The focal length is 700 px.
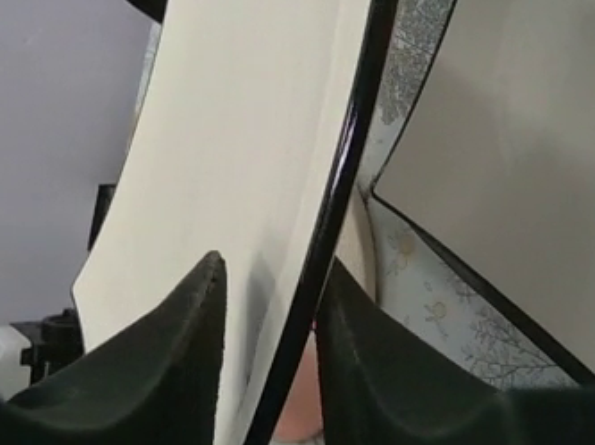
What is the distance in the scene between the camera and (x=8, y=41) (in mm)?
768

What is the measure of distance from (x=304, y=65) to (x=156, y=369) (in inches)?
2.81

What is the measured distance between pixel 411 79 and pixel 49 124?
1.911 feet

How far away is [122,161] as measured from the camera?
0.895m

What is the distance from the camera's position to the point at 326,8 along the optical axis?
0.409ft

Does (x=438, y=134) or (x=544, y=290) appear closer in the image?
(x=544, y=290)

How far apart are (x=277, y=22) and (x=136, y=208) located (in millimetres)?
138

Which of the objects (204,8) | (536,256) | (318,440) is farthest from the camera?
(318,440)

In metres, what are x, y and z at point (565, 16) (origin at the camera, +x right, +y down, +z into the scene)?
(0.098, -0.075, 0.255)

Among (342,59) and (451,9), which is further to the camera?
(451,9)

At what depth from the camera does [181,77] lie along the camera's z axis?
23.9 cm

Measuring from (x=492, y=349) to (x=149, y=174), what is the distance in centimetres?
17.7

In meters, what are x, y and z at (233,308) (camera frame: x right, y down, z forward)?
(-0.014, 0.018, 0.151)

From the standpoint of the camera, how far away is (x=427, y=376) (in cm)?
8.2

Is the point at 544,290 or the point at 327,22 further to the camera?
the point at 544,290

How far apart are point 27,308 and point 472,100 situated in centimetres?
78.4

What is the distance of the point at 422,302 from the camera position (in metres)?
0.372

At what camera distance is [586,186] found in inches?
9.75

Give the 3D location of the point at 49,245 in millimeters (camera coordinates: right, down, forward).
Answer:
(-322, 30, 903)

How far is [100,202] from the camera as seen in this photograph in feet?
2.949

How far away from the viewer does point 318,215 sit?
0.109 metres

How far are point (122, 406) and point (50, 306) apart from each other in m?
0.934

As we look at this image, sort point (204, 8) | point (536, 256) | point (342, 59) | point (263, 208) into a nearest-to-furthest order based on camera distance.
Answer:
point (342, 59) < point (263, 208) < point (204, 8) < point (536, 256)
